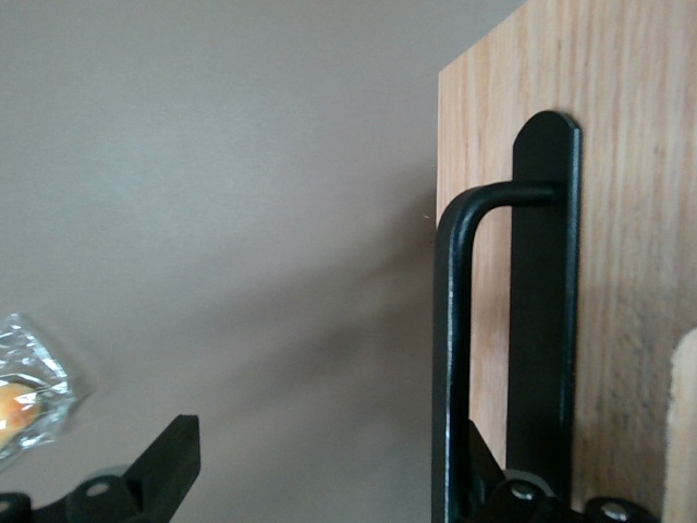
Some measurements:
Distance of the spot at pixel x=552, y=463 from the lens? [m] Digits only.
0.131
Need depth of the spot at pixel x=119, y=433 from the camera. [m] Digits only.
0.342
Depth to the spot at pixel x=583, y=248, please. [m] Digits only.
0.123
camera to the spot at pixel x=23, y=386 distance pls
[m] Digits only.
0.315
